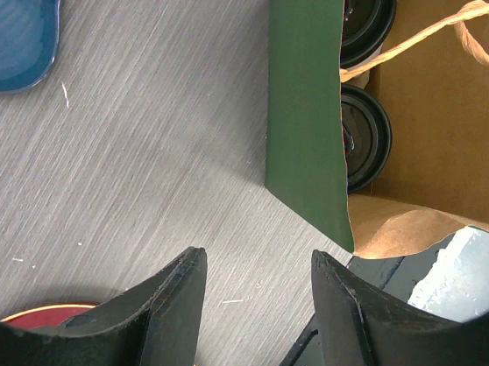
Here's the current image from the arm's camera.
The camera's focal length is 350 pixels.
Operator: I need the distance from the fingertips to the blue dish @ (22, 28). No need to be exact.
Robot: 35cm
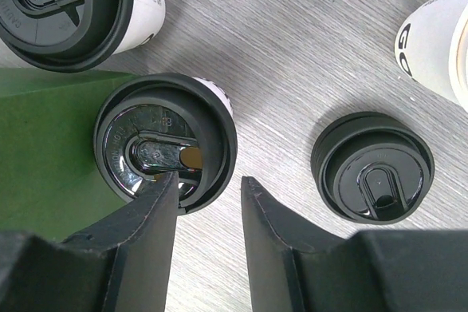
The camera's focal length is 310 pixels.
Operator: I need the distance from the fingertips to the black sip lid @ (373, 166). No need to be exact.
Robot: 15cm
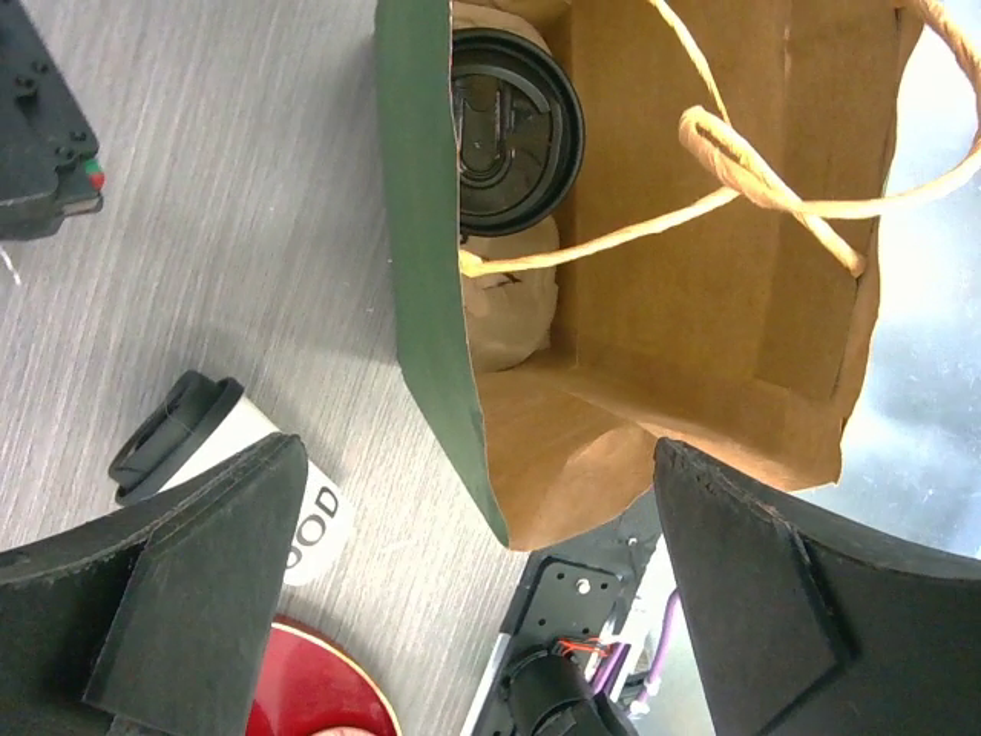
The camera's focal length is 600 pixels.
Operator: I need the distance from the fingertips to the black sip lid @ (501, 69). No need to be exact.
Robot: 18cm
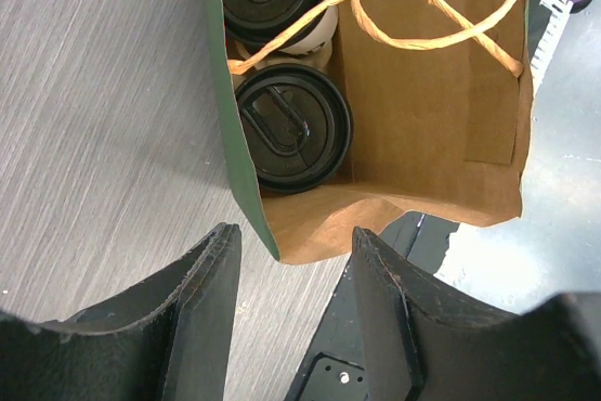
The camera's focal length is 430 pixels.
Operator: I need the distance from the fingertips to the bag @ (441, 144). No need to be exact.
Robot: 14cm
